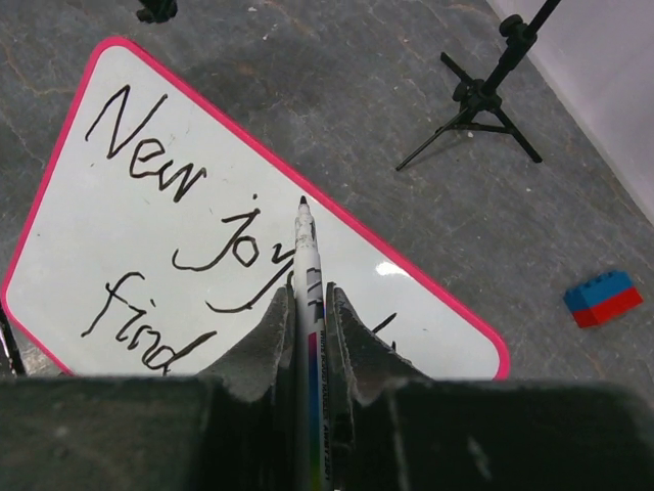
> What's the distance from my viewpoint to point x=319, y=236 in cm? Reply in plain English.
That's 28.5cm.
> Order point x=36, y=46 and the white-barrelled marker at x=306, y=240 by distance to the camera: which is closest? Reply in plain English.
Pretty sure it's the white-barrelled marker at x=306, y=240.
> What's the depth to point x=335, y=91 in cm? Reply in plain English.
I'd estimate 55.0cm.
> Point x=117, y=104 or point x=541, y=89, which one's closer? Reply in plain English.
Going with point x=117, y=104.
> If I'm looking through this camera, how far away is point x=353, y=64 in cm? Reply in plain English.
Point x=353, y=64 sits about 56.6cm away.
